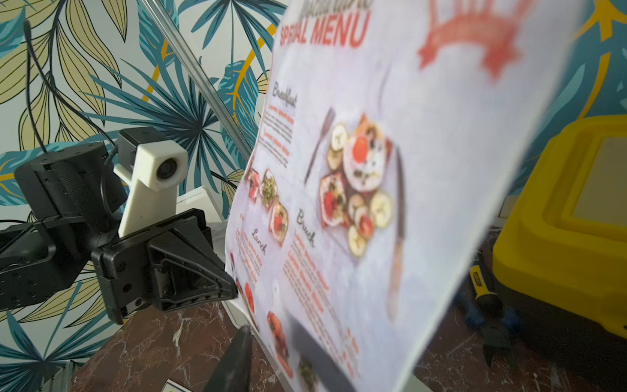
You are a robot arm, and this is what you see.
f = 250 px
how about point (285,389), is it farther than 50 cm from the camera
nope

depth of point (273,105)
(Unit: cm)
~12.7 cm

Range to point (390,7), in cm?
~6.1 cm

Compare the depth of point (367,180) and point (566,107). Which is farther?
point (566,107)

